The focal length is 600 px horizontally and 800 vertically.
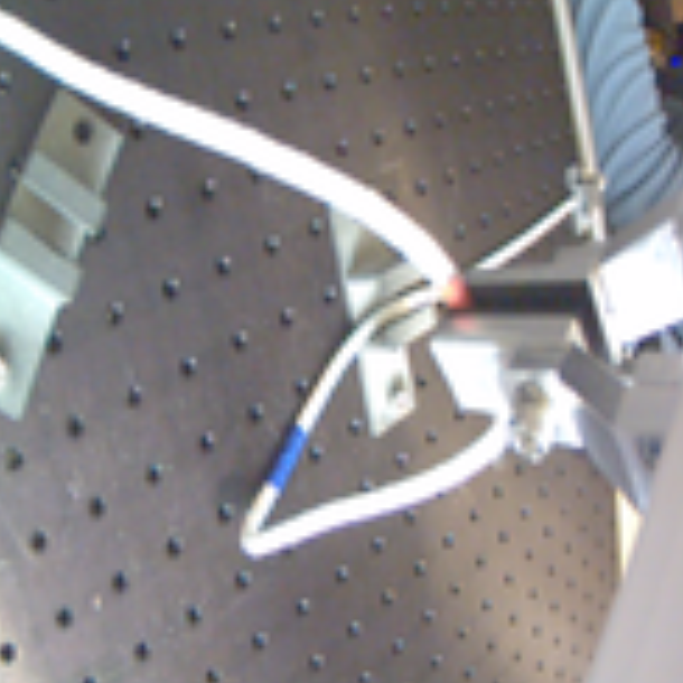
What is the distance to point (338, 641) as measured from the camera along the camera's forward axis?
0.30 m

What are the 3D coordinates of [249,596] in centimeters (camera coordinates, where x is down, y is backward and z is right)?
(8.8, -26.4, -4.3)

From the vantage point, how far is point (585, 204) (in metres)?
0.42

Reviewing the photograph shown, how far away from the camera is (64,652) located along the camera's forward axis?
0.21 metres

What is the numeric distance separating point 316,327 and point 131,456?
0.335 feet

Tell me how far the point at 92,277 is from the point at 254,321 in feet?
0.25

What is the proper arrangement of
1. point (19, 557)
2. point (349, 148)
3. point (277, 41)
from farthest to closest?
point (349, 148), point (277, 41), point (19, 557)

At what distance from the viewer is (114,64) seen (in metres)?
0.23

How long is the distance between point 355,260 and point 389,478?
0.09 m

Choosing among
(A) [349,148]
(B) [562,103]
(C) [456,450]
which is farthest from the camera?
(B) [562,103]

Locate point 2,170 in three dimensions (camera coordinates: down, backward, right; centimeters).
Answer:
(-4.8, -19.7, -12.7)

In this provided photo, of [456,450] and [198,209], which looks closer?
[198,209]

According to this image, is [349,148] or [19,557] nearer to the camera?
[19,557]

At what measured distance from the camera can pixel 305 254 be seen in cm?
28.5

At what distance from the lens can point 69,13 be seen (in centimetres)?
21.1

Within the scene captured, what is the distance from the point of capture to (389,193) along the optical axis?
1.050ft

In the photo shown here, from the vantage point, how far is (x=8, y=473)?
198 millimetres

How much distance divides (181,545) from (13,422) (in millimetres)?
81

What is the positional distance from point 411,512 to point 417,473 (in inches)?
0.67

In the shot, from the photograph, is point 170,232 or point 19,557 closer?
point 19,557

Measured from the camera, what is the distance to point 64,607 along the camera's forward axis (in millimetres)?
217

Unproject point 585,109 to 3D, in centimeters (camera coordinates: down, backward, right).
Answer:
(-14.7, -46.1, 20.5)

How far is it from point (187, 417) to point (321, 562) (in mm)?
92
